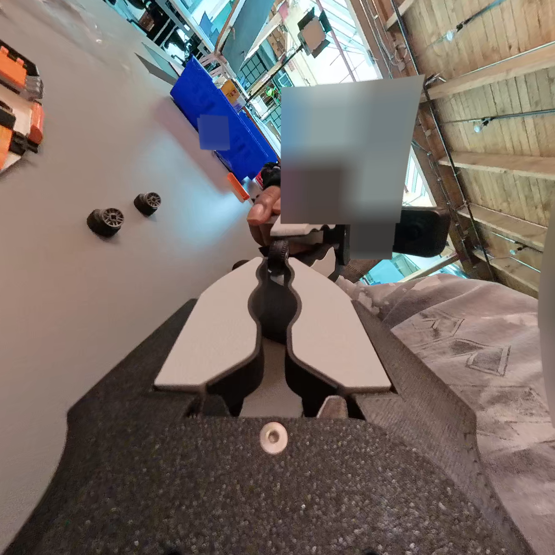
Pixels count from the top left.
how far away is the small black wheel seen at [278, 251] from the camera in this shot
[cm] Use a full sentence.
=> The camera is separated from the small black wheel seen at [278, 251] by 13.7 cm.
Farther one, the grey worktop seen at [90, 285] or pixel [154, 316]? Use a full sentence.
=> Between the grey worktop seen at [90, 285] and pixel [154, 316], the one lying at greater depth is pixel [154, 316].
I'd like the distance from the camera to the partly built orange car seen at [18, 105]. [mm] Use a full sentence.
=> The partly built orange car seen at [18, 105] is at a depth of 173 mm.
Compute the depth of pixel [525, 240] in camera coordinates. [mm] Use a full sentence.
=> From where the picture was taken, pixel [525, 240] is about 3722 mm away.
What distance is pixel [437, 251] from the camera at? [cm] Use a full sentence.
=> The depth of pixel [437, 251] is 20.6 cm.
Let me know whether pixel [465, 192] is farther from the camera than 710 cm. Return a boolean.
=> false
